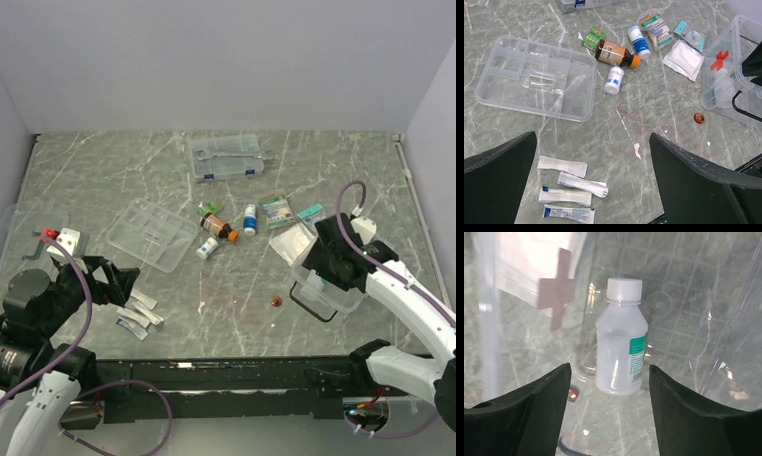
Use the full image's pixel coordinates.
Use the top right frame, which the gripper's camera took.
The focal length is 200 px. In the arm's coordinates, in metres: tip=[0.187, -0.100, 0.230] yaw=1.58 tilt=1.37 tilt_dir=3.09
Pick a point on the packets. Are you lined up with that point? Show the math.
Packets: pixel (566, 196)
Spot straight below the gripper: (563, 179)
Error right in the picture ~ 0.007 m
Error up in the picture ~ -0.024 m
Picture right, in the arm's axes = (cos(yaw), sin(yaw)) = (cos(1.58), sin(1.58)) = (-0.009, 1.000)
Picture up, in the arm's axes = (-sin(yaw), cos(yaw)) = (-1.000, -0.009)
Move = error right * picture right + error up * picture up = 0.007 * (-0.009, 1.000) + (-0.024) * (-1.000, -0.009) = (0.024, 0.007) m
New position = tip + move = (0.187, -0.100) + (0.024, 0.007) = (0.211, -0.093) m
Distance to move = sqrt(0.024**2 + 0.007**2) = 0.025 m
Lined up (within 0.02 m)? 0.025 >= 0.02, so no
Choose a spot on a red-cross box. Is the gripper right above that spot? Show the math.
Red-cross box: pixel (713, 88)
Spot straight below the gripper: (563, 179)
Error right in the picture ~ 0.324 m
Error up in the picture ~ 0.214 m
Picture right, in the arm's axes = (cos(yaw), sin(yaw)) = (cos(1.58), sin(1.58)) = (-0.009, 1.000)
Picture up, in the arm's axes = (-sin(yaw), cos(yaw)) = (-1.000, -0.009)
Move = error right * picture right + error up * picture up = 0.324 * (-0.009, 1.000) + 0.214 * (-1.000, -0.009) = (-0.217, 0.322) m
New position = tip + move = (0.187, -0.100) + (-0.217, 0.322) = (-0.030, 0.222) m
Distance to move = sqrt((-0.217)**2 + 0.322**2) = 0.388 m
Lined up (within 0.02 m)? 0.388 >= 0.02, so no
